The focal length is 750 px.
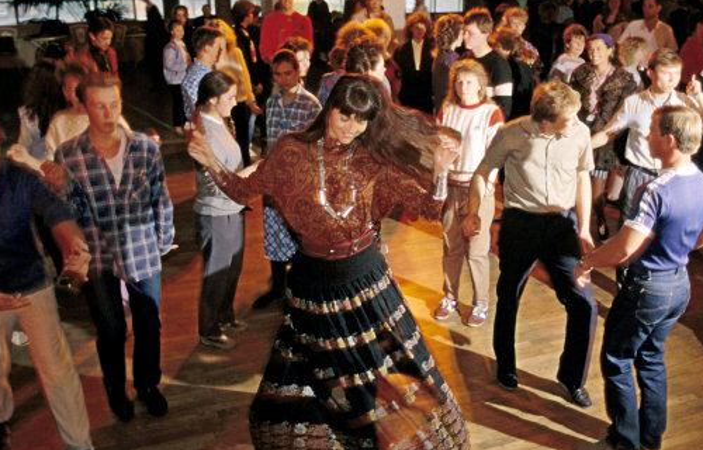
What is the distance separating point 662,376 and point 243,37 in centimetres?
641

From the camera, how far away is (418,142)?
120 inches

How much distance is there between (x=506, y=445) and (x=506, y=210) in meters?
1.13

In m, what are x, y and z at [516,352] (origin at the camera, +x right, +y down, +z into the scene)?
(0.96, 0.74, 4.32)

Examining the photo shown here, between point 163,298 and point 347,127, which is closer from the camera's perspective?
point 347,127

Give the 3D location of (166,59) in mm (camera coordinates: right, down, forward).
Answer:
(-1885, -1695, 7859)

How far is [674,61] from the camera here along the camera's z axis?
4237 mm

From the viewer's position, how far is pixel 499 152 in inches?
144

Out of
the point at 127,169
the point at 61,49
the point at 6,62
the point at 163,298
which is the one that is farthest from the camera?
the point at 6,62

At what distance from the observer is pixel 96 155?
3.32 m

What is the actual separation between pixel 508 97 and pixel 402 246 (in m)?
1.43

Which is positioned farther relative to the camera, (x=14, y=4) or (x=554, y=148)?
(x=14, y=4)

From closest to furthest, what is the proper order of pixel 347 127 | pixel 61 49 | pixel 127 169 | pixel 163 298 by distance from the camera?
1. pixel 347 127
2. pixel 127 169
3. pixel 163 298
4. pixel 61 49

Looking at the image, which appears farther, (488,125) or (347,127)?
(488,125)

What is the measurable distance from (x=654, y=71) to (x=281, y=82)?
2207 mm

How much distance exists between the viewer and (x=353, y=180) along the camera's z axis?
2.88 metres

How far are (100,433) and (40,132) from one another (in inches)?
72.6

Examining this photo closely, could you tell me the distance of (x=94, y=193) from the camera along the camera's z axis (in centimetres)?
335

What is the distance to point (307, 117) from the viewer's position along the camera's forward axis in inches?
174

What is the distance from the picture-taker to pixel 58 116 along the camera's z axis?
419cm

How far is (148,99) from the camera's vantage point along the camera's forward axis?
12.8 metres

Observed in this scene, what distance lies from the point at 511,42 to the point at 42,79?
352cm

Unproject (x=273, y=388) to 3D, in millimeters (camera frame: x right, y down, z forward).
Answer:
(-304, 646, 3020)
